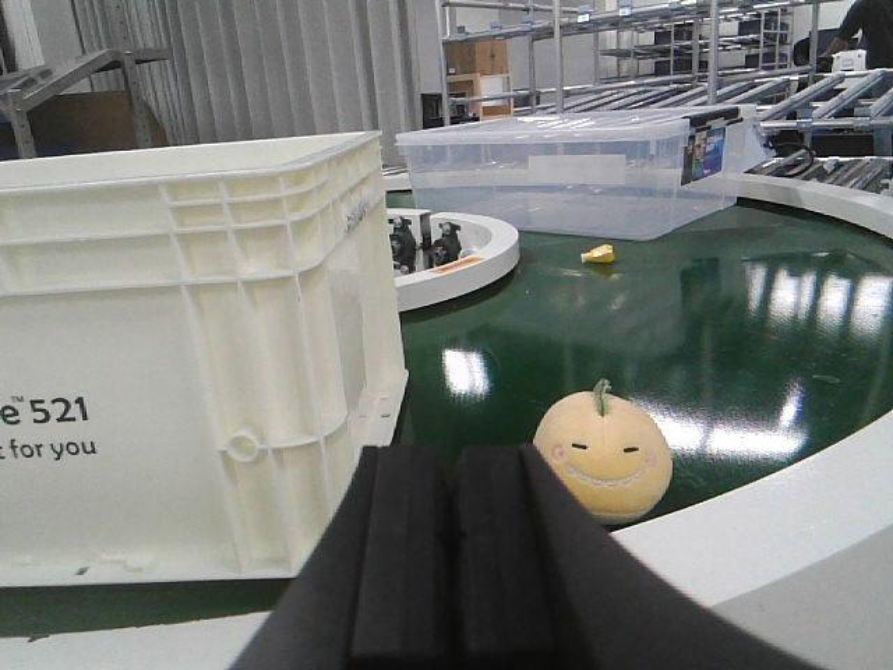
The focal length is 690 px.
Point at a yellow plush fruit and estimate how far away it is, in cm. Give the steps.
Location: (603, 445)
Edges: (561, 399), (654, 503)
Size in the image = sqrt((654 - 561)^2 + (503 - 399)^2) = 140 px
True size: about 8.0 cm
Depth = focal length * true size / size in the image = 690 * 8.0 / 140 = 39.4 cm
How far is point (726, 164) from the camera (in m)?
1.14
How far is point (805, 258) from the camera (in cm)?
87.3
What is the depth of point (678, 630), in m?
0.07
